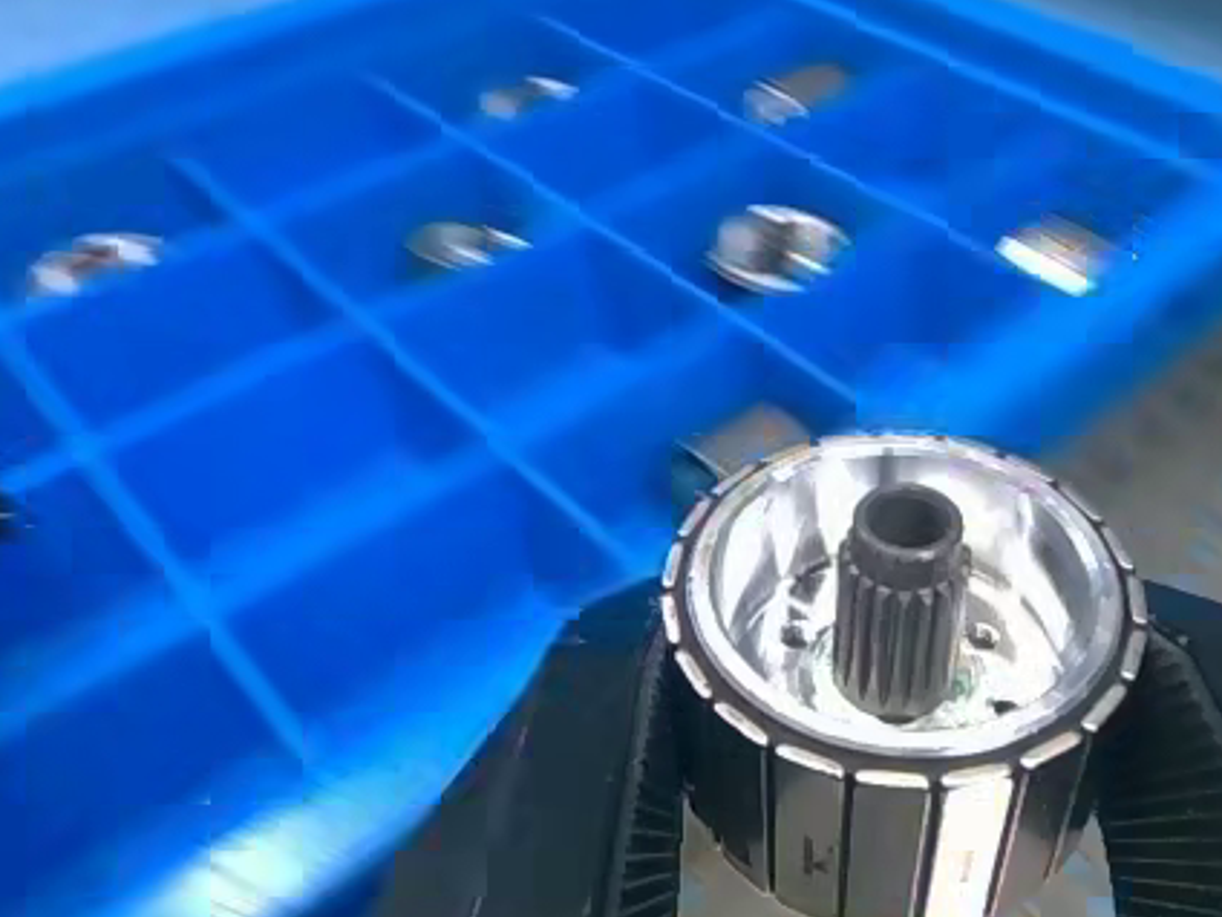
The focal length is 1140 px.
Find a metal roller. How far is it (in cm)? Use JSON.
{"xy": [900, 681], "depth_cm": 8.0}
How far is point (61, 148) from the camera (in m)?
0.270
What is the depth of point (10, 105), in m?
0.262
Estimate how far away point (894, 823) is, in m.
0.074
